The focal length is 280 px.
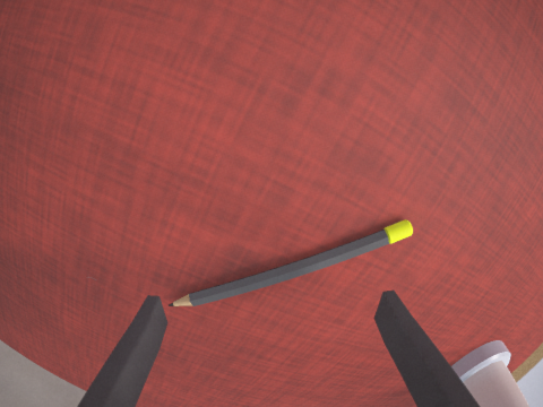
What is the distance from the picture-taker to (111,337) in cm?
17.5

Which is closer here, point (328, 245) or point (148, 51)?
point (148, 51)

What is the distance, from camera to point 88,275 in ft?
0.49

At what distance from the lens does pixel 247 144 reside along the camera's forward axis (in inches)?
4.75

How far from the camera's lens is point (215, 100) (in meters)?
0.11

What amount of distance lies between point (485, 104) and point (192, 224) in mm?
167

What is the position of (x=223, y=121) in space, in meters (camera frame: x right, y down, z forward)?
(-0.020, -0.035, 0.116)

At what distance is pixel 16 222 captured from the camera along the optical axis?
0.436 ft

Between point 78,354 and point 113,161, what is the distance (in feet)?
0.66

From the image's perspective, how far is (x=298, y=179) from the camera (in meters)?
0.13

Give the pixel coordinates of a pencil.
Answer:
[299, 266]

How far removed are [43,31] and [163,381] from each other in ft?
0.88

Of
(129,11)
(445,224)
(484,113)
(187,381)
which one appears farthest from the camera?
(187,381)

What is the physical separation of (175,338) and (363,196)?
153 mm

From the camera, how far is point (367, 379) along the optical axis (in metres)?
0.20

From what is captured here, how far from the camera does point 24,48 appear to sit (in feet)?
0.30

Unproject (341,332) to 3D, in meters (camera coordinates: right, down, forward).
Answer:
(0.048, 0.087, 0.174)
